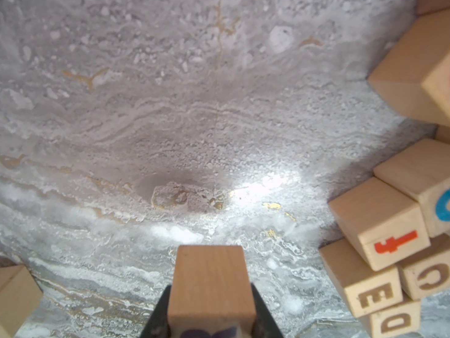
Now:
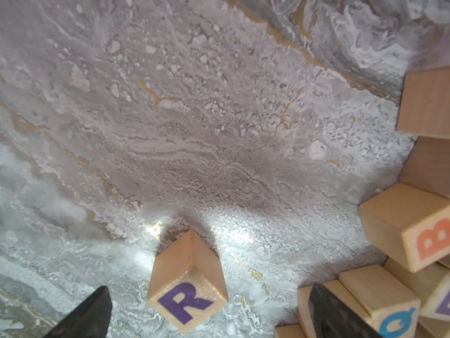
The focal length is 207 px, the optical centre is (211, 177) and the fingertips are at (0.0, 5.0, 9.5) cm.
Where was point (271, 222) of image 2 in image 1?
[263, 148]
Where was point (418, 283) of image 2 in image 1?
out of view
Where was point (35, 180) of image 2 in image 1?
[44, 201]
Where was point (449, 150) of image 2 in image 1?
out of view
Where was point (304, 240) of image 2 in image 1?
[311, 149]
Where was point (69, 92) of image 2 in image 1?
[21, 116]
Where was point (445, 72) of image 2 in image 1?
out of view
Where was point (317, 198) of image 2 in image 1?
[307, 96]
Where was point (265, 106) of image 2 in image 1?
[194, 23]
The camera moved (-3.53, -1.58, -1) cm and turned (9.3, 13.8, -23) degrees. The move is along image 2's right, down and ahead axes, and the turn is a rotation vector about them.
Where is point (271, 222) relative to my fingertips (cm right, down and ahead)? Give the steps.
Same point in image 1: (263, 148)
Lens distortion: small
Corrected for the turn = (263, 148) rotated by (-9.3, -13.8, 23) degrees = (213, 194)
Shift in x = 213 - 271 = -58 px
Pixels from centre = 213 - 211 = 2 px
Depth = (focal length * move right - pixels from centre * move ahead) / shift = (207 * (-3.53) - 2 * (-1)) / (-58) = (-730.71 - (-2)) / (-58) = -728.71 / (-58) = 12.6 cm
Right of the camera = (x - centre x) * depth / focal length = (271 - 211) * 12.6 / 207 = 3.7 cm
Down from the camera = (y - centre y) * depth / focal length = (222 - 177) * 12.6 / 207 = 2.7 cm
Offset = (right, down, depth) - fingertips = (3.7, 2.7, 12.6) - (0.0, 5.0, 9.5) = (3.7, -2.3, 3.1) cm
Between the fingers? no
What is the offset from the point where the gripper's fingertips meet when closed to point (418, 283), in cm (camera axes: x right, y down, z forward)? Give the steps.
Same point in image 1: out of view, so can't triangulate
Depth: about 12.5 cm
Right of the camera: about 12.6 cm
Down from the camera: about 6.0 cm
Offset = (right, down, depth) - fingertips = (12.6, 6.0, 12.5) - (0.0, 5.0, 9.5) = (12.6, 1.0, 3.0) cm
Between the fingers? no
